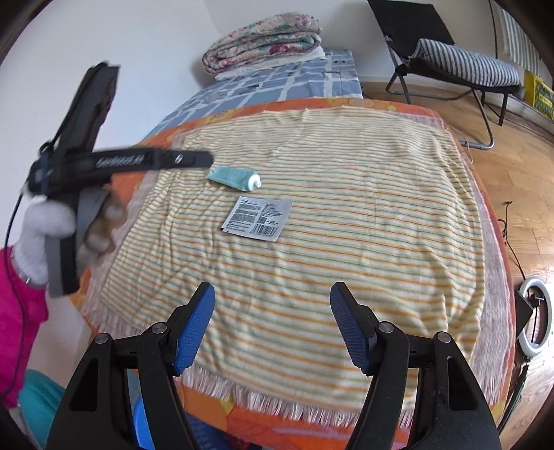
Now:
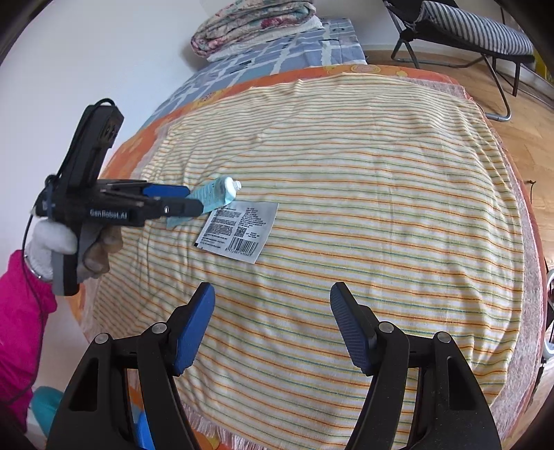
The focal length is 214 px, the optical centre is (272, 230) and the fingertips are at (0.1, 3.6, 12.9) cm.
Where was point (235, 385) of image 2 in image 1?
[255, 339]
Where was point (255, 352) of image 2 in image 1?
[274, 307]
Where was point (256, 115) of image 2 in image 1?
[270, 134]
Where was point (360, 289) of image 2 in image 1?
[354, 259]
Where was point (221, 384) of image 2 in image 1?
[242, 340]
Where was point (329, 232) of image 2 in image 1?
[329, 221]
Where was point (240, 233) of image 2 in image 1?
[261, 221]
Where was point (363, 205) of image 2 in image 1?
[354, 204]
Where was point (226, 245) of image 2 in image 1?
[250, 229]
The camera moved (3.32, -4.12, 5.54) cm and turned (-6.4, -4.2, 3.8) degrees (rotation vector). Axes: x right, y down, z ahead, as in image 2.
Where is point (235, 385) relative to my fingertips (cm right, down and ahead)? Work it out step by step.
In image 1: (255, 339)
Lens distortion: too large to triangulate
Depth ≈ 13.3 cm
Right of the camera ≈ -2.9 cm
Down from the camera ≈ 12.1 cm
From the fingertips = (right, down, depth) - fingertips = (-2.9, 12.1, 13.3) - (0.1, 3.6, 12.9) = (-3.0, 8.5, 0.4) cm
Between the fingers? no
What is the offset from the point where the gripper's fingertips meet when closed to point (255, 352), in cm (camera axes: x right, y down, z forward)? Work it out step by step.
In image 1: (274, 307)
Lens distortion: too large to triangulate
Depth ≈ 14.1 cm
Right of the camera ≈ -1.3 cm
Down from the camera ≈ 9.2 cm
From the fingertips = (right, down, depth) - fingertips = (-1.3, 9.2, 14.1) - (0.1, 3.6, 12.9) = (-1.4, 5.6, 1.2) cm
Between the fingers? no
